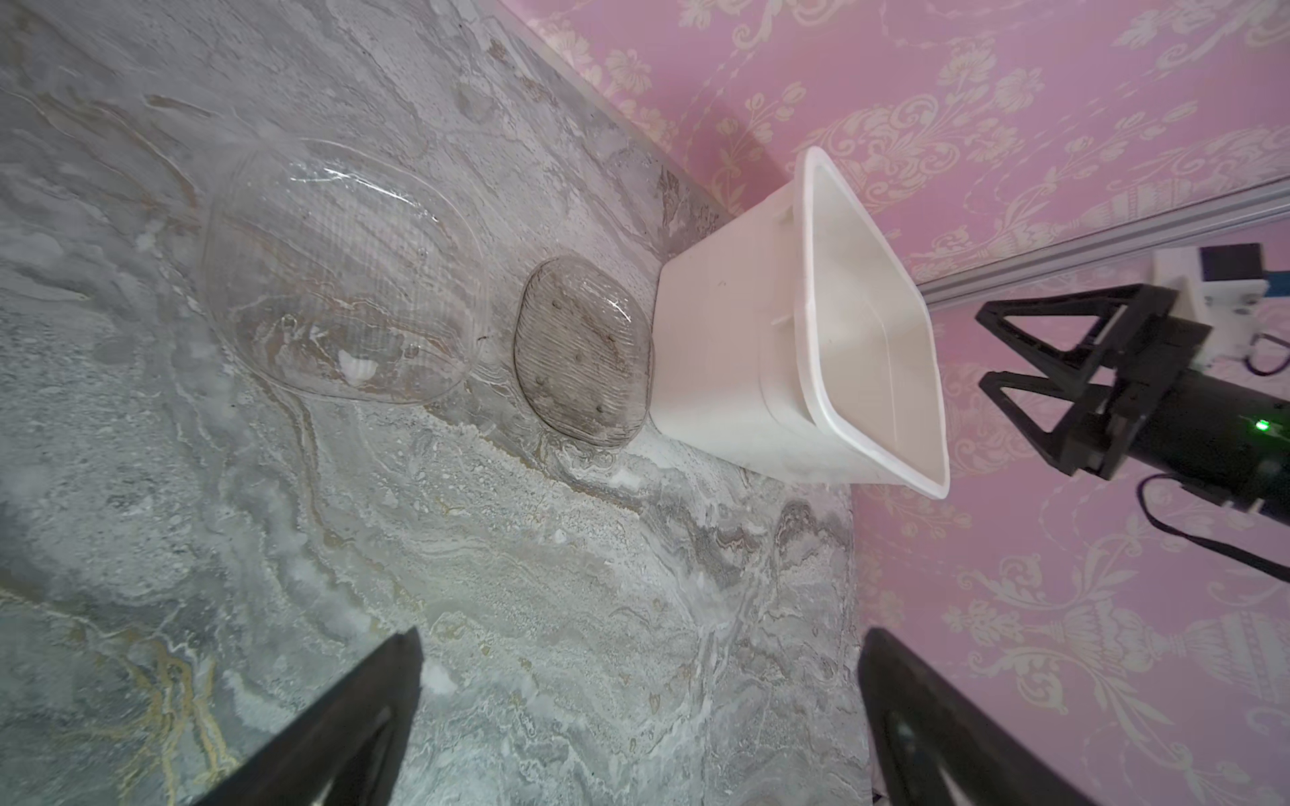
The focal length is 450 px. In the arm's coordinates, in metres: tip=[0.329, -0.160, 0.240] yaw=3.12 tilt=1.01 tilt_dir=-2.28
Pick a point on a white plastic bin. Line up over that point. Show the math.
White plastic bin: pixel (795, 350)
Spot straight below the gripper: (342, 573)
Gap right in the picture ≈ 0.216 m
Gap up in the picture ≈ 0.131 m
Picture right, in the arm's axes = (cos(yaw), sin(yaw)) = (cos(3.12), sin(3.12)) = (-1.000, 0.022)
Picture up, in the arm's axes = (-sin(yaw), cos(yaw)) = (-0.022, -1.000)
Move = gap right · picture right + gap up · picture up = 0.216 · (-1.000, 0.022) + 0.131 · (-0.022, -1.000) = (-0.219, -0.126) m
Target = tip + move = (0.329, -0.160) + (-0.219, -0.126) = (0.110, -0.286) m
Distance to move = √((-0.219)² + (-0.126)²) = 0.253 m
Already lined up (within 0.02 m)? 0.253 ≥ 0.02, so no
